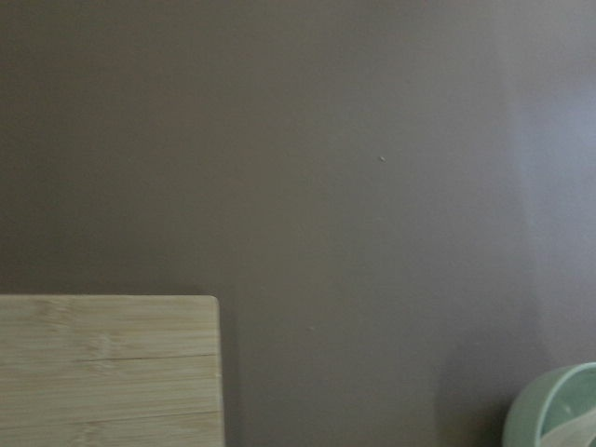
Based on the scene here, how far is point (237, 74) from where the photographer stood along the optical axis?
12.49 inches

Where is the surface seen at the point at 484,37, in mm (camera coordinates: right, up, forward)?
(179, 181, 415)

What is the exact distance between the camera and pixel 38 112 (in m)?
0.265

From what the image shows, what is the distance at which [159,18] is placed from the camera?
30.5 centimetres

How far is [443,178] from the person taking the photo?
361 mm

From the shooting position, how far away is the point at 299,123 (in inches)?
12.84

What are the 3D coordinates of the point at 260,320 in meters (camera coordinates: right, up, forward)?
(-0.025, -0.062, 0.285)

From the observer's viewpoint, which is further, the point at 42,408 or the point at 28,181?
the point at 28,181

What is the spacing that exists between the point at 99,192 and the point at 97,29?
113 mm

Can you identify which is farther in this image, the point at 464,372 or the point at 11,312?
the point at 464,372

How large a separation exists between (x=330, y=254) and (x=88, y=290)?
0.158 meters

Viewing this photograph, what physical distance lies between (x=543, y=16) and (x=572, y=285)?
11.15 inches

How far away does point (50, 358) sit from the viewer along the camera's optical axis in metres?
0.225

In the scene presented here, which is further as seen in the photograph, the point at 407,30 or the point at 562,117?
the point at 562,117

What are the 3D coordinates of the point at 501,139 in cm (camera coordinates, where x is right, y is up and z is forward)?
(18.5, 7.9, 39.4)

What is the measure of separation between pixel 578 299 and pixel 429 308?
0.522ft

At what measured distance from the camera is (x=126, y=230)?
268 millimetres

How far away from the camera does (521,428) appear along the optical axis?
0.974 feet

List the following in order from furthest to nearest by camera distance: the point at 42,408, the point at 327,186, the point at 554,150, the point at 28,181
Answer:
the point at 554,150, the point at 327,186, the point at 28,181, the point at 42,408

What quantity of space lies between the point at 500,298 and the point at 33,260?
33.8 cm

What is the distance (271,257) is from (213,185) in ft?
0.205

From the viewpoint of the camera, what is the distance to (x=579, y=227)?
1.326 ft

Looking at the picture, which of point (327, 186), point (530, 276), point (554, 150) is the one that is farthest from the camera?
point (554, 150)
